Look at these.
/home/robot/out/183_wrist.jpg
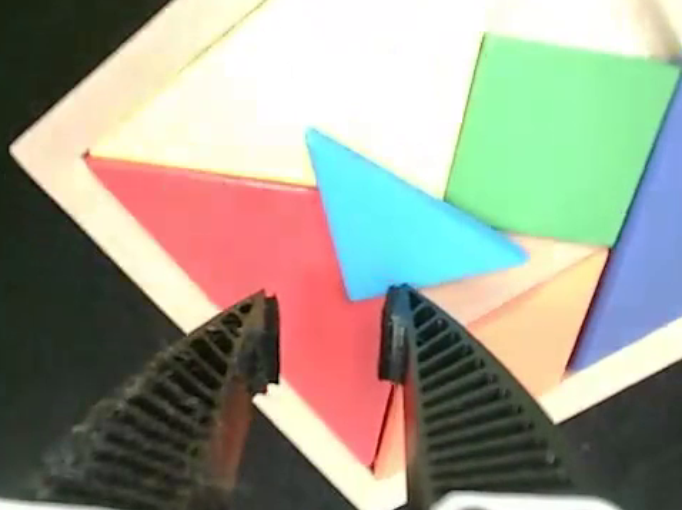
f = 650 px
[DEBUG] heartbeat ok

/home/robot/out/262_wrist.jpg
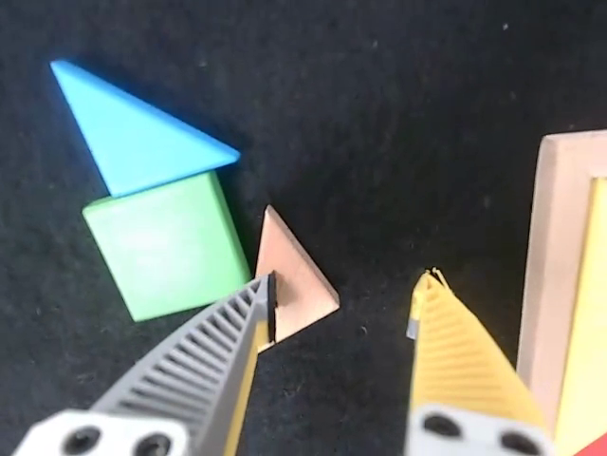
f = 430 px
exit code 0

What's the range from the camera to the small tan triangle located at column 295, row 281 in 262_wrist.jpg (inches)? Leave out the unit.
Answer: 4.8
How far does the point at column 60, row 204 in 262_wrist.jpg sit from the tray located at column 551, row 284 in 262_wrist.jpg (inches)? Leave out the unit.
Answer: 5.4
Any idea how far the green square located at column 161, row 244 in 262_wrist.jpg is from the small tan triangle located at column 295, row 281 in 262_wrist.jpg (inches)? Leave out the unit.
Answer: 1.5
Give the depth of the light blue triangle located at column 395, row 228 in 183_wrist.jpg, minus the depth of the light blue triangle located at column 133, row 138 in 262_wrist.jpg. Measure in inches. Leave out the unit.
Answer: 1.0
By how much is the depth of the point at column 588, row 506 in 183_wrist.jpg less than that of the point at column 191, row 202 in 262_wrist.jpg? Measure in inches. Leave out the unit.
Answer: 1.1
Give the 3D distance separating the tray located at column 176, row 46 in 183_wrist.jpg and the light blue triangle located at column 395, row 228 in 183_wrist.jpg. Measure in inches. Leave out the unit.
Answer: 2.1
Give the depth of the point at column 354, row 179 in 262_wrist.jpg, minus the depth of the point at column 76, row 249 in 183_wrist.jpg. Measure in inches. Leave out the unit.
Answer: -0.9
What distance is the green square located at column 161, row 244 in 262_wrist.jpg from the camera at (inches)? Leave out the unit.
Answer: 4.4
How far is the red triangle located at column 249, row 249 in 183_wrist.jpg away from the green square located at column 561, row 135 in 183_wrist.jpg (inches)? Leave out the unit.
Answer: 2.6
